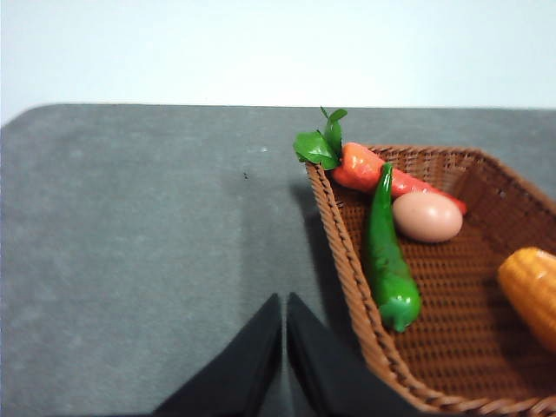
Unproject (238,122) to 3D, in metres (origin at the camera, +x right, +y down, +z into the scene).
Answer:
(-0.076, -0.143, 0.649)

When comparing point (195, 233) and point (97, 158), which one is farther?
point (97, 158)

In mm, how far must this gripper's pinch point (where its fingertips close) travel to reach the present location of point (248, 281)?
201

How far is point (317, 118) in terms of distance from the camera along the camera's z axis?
683 millimetres

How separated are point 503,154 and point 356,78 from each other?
0.931 ft

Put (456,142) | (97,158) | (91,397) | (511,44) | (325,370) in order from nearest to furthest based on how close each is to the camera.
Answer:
(325,370)
(91,397)
(97,158)
(456,142)
(511,44)

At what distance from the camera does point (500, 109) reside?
0.78 metres

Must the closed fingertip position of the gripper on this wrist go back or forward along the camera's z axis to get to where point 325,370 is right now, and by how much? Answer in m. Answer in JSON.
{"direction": "back", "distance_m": 0.045}

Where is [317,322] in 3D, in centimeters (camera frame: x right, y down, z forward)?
(0.8, 2.9, 10.0)

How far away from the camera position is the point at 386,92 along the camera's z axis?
745 millimetres

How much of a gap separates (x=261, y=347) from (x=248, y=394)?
0.64 inches

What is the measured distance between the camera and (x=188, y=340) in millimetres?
266

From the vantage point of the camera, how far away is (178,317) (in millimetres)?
283

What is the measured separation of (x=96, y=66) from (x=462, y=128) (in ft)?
2.04

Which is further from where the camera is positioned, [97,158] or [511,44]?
[511,44]

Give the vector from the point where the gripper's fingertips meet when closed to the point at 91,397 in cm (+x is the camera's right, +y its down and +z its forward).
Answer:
(-11.2, 7.9, 10.5)

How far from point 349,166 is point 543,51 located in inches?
24.50

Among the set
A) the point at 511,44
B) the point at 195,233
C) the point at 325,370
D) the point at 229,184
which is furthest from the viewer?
the point at 511,44

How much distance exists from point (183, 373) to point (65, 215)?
0.23 metres

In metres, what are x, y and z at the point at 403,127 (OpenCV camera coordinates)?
(0.199, -0.137, 0.664)

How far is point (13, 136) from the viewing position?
1.788ft

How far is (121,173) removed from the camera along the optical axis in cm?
46.9

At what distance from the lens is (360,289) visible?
0.22 metres

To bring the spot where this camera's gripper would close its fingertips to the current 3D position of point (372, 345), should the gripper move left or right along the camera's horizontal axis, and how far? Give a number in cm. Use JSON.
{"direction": "right", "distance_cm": 4.1}

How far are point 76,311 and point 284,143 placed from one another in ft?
1.21

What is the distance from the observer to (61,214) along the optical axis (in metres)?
0.39

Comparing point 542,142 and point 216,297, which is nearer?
point 216,297
